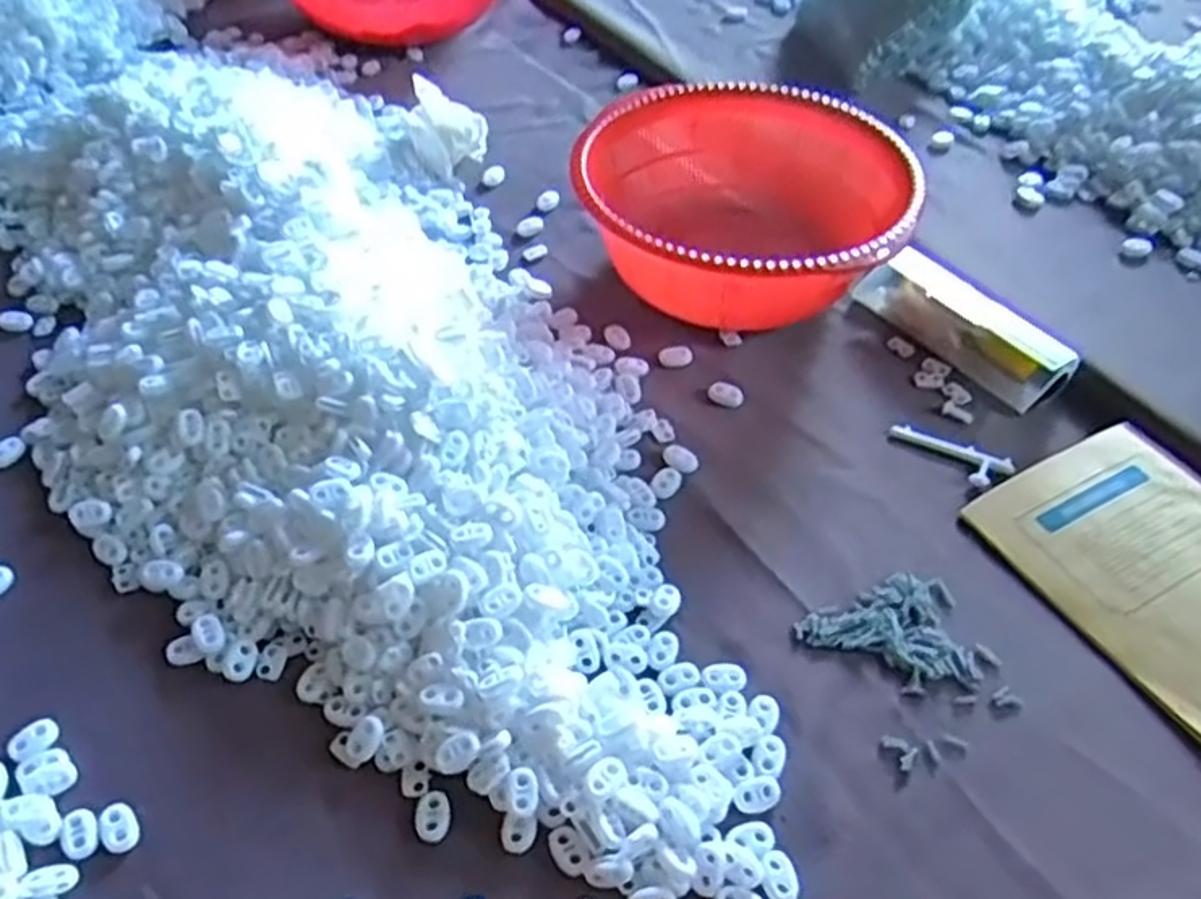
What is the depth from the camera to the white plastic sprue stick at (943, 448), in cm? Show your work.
Edges: (887, 434), (1012, 475)
True size parallel to the image plane ~ 8.2 cm
Size in the image = sqrt((1012 - 887)**2 + (475 - 434)**2) = 132 px
Focal length ~ 910 px
Distance = focal length * true size / size in the image = 910 * 8.2 / 132 = 56.5 cm
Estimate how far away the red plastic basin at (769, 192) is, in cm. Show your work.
Edges: (570, 184), (925, 184)
True size parallel to the image plane ~ 25.6 cm
Size in the image = 925 - 570 = 355 px
Distance = focal length * true size / size in the image = 910 * 25.6 / 355 = 65.6 cm
